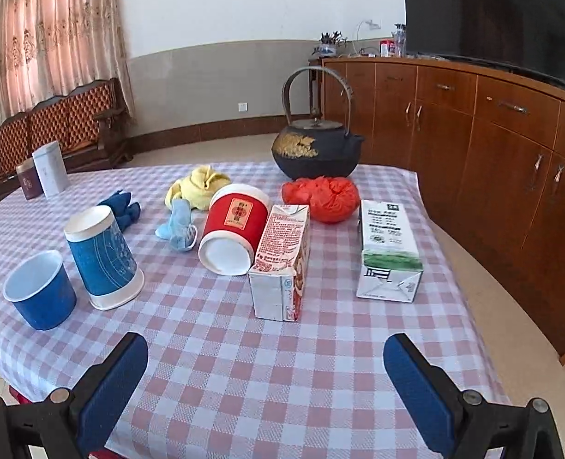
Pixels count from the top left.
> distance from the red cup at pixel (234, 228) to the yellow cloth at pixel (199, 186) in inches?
5.9 inches.
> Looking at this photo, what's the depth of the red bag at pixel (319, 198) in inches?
12.8 inches.
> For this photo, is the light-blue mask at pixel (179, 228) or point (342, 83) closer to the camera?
The light-blue mask at pixel (179, 228).
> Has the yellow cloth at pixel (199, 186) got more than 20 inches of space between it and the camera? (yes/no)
No.
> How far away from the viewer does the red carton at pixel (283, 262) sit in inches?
8.2 inches.
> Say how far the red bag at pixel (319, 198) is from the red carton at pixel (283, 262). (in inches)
5.5 inches.
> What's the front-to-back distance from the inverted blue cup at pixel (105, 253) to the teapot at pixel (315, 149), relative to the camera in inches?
7.3 inches.
